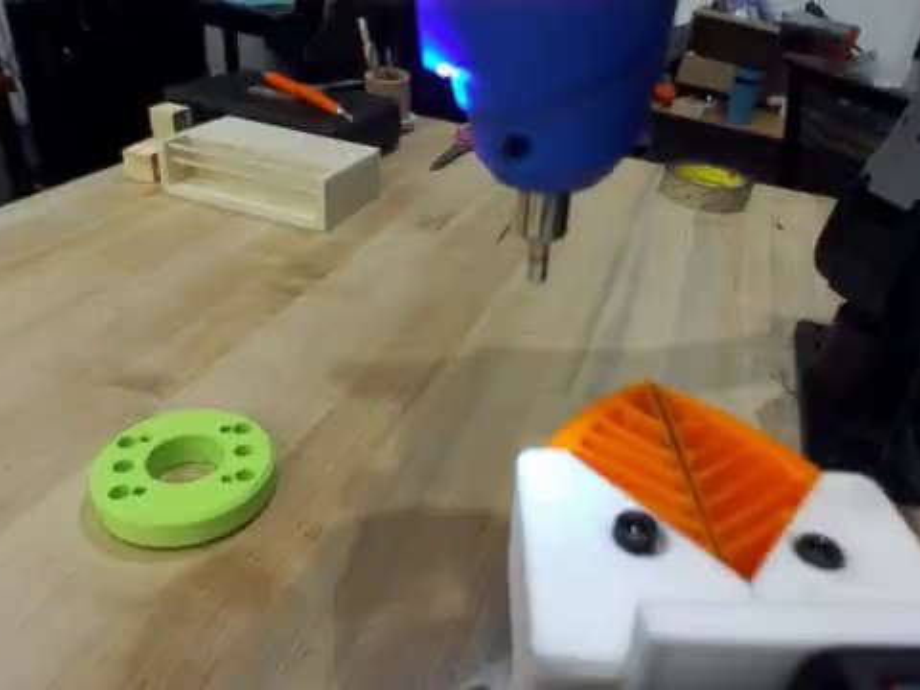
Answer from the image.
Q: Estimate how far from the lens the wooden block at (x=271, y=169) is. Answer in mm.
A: 664
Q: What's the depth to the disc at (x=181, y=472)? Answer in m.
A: 0.374
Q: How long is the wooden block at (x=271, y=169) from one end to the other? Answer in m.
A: 0.213
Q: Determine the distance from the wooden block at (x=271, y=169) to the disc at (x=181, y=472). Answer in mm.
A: 377
